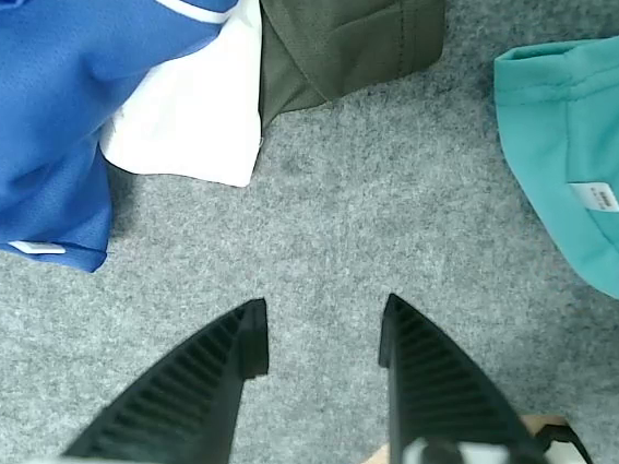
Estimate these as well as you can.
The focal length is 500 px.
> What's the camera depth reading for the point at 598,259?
Roughly 8.5 inches.
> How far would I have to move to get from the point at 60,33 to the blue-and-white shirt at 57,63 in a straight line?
Roughly 0.3 inches.
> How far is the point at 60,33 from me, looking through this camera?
Roughly 5.1 inches.
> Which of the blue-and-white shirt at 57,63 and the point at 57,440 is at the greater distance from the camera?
The point at 57,440.
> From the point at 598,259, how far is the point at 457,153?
Roughly 3.1 inches.
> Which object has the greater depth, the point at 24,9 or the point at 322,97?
The point at 322,97.
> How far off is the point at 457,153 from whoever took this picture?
Roughly 7.8 inches.
